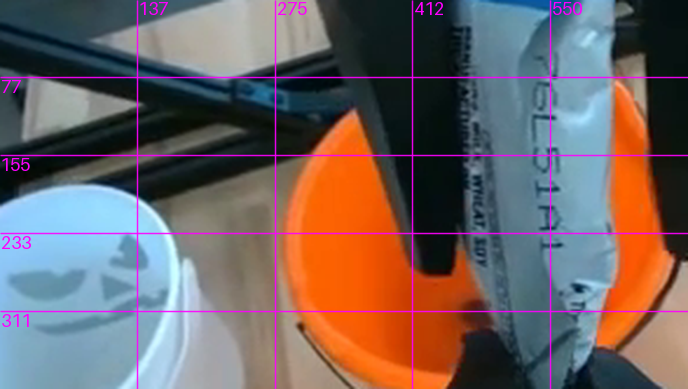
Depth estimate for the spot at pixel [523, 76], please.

8.3 centimetres or so.

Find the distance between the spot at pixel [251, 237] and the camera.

The depth is 52.6 centimetres.

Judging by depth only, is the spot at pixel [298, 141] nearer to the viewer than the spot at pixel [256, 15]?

Yes

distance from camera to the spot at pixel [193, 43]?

About 65.9 centimetres.

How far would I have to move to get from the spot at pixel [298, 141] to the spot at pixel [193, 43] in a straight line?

Around 17.4 centimetres, point to point.

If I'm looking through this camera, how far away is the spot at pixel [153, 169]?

56.9 centimetres.

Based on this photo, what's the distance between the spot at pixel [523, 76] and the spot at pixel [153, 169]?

It comes to 50.8 centimetres.

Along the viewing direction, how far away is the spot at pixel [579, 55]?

Roughly 8.3 centimetres from the viewpoint.

